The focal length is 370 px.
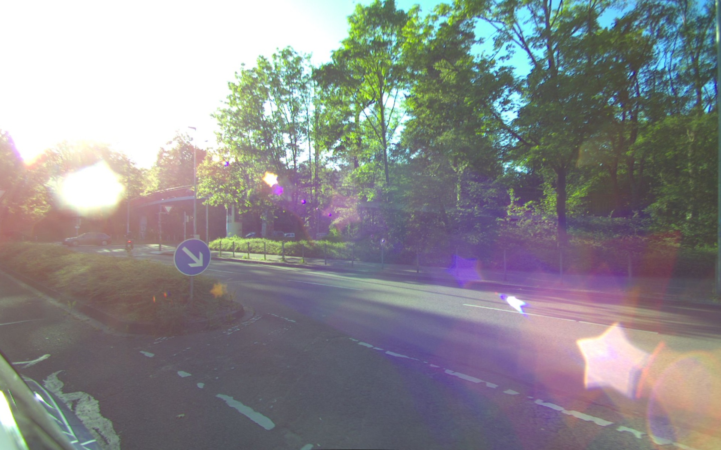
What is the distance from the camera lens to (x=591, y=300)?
8317 mm

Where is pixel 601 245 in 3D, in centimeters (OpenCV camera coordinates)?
(938, 81, 1423)

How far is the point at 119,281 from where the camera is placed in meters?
6.81

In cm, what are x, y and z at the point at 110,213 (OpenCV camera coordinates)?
(-4002, -161, 6129)

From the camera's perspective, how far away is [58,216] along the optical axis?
5784cm

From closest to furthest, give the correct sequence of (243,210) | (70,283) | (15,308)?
(15,308) < (70,283) < (243,210)

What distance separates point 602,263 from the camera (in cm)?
1241

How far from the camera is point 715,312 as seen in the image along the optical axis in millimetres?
7007

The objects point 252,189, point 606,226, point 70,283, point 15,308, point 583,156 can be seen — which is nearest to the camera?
point 15,308

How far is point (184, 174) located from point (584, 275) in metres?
65.0

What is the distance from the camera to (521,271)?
1352 centimetres

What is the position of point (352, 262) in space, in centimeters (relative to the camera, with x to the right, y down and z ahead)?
(-12, 183, 1834)

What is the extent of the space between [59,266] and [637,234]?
18849mm

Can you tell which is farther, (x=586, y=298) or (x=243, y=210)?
(x=243, y=210)

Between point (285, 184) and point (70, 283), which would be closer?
point (70, 283)

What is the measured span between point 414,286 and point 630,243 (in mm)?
9122

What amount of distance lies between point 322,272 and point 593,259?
378 inches

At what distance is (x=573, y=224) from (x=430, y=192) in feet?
21.2

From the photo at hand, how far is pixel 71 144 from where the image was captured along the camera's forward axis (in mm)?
49163

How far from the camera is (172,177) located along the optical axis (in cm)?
6912

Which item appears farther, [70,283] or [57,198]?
[57,198]

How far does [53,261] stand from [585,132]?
51.1 feet

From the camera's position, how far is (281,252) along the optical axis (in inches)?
901
